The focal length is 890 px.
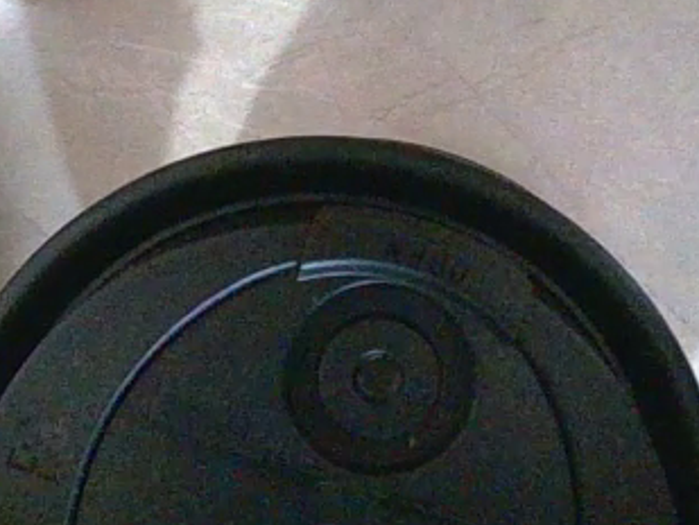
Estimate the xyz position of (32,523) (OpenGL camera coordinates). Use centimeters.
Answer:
(-3.0, -2.5, -8.3)

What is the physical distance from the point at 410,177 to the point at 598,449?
0.106 ft

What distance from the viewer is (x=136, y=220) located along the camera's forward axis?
0.093 meters

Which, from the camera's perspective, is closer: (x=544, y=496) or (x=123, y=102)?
(x=544, y=496)

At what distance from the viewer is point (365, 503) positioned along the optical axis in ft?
0.272

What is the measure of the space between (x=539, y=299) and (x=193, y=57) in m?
0.105

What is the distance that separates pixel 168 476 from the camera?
0.083 m

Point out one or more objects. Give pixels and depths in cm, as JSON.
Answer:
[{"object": "takeout coffee", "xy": [326, 476], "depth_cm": 8.3}]

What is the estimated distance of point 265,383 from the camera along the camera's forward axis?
83mm

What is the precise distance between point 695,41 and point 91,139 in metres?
0.112

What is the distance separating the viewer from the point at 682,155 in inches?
6.22

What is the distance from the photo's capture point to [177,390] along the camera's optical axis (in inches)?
3.26

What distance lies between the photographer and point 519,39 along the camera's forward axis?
6.33 inches

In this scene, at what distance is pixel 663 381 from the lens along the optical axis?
9.6 centimetres

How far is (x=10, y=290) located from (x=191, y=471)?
3.0cm

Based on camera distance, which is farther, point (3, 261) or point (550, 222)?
point (3, 261)

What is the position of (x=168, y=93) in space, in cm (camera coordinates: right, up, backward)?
(-3.5, 3.2, -16.8)

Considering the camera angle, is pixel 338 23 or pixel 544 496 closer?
pixel 544 496
